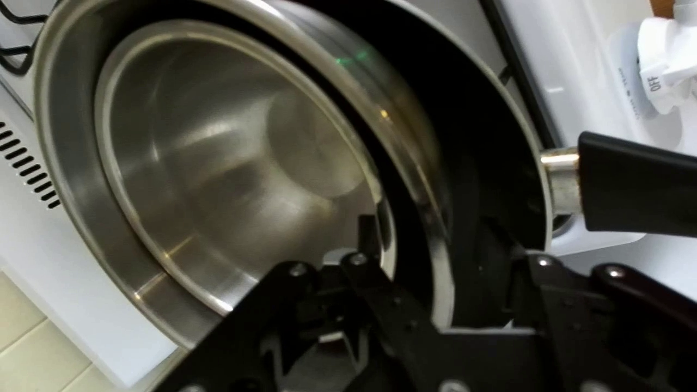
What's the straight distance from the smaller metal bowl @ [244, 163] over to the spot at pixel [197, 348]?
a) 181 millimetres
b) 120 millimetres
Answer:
a) 181 millimetres
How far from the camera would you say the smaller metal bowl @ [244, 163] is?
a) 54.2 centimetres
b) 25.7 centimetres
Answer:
b) 25.7 centimetres
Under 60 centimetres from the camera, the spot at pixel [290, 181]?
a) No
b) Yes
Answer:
b) Yes
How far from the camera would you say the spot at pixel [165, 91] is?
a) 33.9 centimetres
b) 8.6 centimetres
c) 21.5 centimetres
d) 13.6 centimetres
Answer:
c) 21.5 centimetres
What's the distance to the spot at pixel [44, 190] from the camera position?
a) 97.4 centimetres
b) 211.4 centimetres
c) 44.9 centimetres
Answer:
c) 44.9 centimetres
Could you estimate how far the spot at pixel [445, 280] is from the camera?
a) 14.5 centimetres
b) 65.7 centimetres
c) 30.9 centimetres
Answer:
a) 14.5 centimetres
